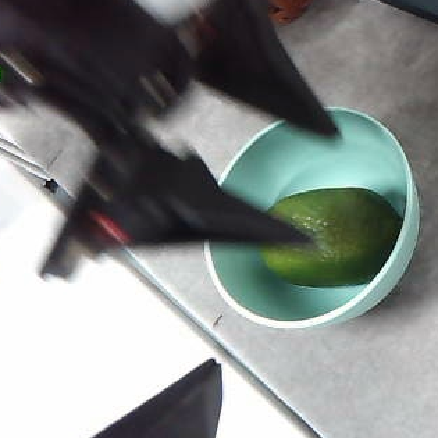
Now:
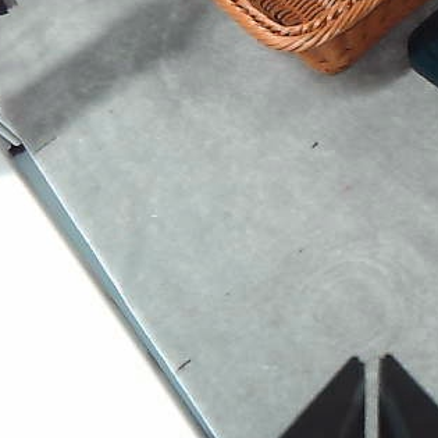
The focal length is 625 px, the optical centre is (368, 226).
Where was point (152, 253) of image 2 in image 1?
hidden
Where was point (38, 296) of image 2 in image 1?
[81, 293]
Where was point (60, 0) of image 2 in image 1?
hidden
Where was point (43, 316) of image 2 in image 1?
[90, 308]
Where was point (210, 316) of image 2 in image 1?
hidden
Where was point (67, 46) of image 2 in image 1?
hidden
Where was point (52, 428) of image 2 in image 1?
[120, 401]
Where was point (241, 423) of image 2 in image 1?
[276, 358]
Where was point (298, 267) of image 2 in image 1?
hidden
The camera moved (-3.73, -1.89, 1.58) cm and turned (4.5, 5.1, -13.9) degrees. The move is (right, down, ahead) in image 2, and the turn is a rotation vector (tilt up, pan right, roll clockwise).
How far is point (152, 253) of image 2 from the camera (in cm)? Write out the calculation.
Match in image 1: hidden, so can't triangulate
Depth by eye ≈ 40.0 cm
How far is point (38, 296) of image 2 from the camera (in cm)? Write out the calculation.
Match in image 1: (81, 293)
Lens distortion: small
Without the rotation = (81, 293) rotated by (-4.5, -5.1, 13.9) degrees = (-6, 265)
Shift in x = -6 − 38 = -44 px
Pixels from centre = -6 − 368 = -374 px
Depth = (focal length × move right − pixels from centre × move ahead) ÷ shift = (625 × (-3.73) − (-374) × 1.58) ÷ (-44) = (-2331.25 − (-590.92)) ÷ (-44) = -1740.33 ÷ (-44) = 39.6 cm
